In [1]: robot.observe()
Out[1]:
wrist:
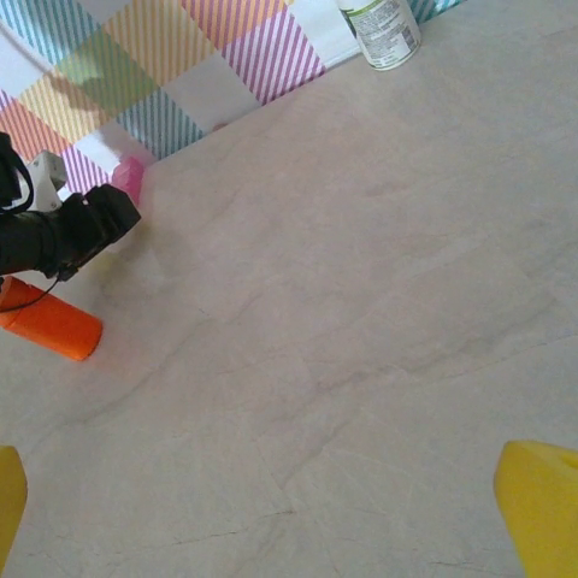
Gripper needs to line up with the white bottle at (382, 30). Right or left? right
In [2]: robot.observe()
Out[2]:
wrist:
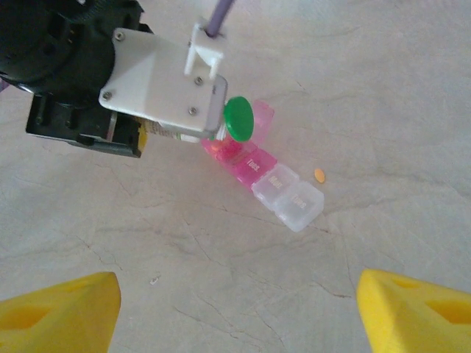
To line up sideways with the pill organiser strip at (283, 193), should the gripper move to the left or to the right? right
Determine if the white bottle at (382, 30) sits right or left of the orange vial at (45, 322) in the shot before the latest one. right
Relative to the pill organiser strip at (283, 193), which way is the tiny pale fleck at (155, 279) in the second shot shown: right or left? left
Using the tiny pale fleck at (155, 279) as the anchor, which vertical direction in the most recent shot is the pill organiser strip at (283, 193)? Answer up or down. up
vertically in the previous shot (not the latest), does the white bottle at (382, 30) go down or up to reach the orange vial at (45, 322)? down
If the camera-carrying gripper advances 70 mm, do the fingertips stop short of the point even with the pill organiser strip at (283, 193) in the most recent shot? yep
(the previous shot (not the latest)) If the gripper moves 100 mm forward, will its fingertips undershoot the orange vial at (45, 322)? yep
